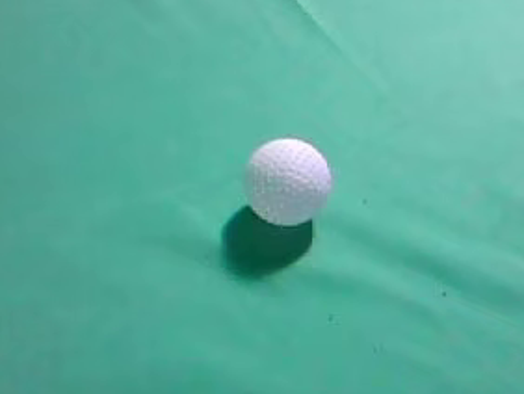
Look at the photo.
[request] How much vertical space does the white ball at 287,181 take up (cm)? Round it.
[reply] 4 centimetres.
